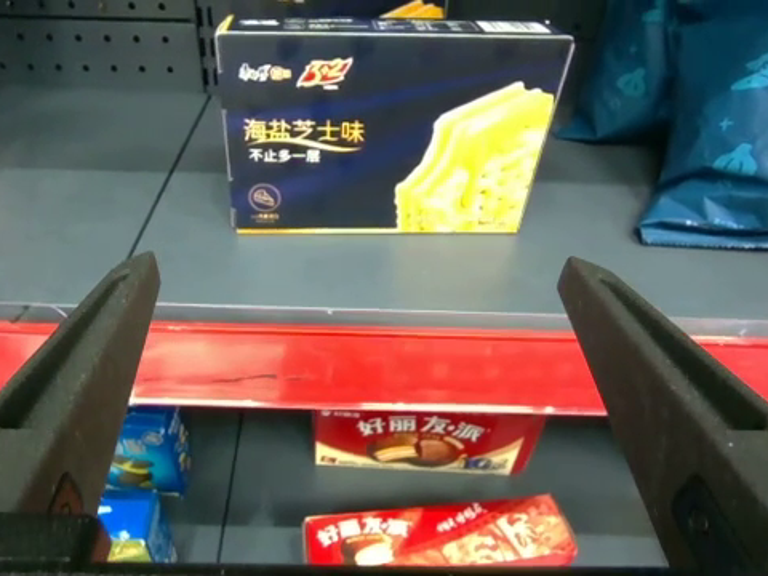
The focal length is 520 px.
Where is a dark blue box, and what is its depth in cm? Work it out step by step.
Location: (384, 128)
Edges: (223, 121), (551, 119)
Span in the image = sqrt((551 - 223)^2 + (121 - 119)^2) = 328 px
Actual span: about 15.7 cm
Distance = focal length * actual span / span in the image = 520 * 15.7 / 328 = 24.9 cm
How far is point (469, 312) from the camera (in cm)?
23.9
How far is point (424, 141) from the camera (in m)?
0.26
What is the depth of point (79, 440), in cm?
7.8
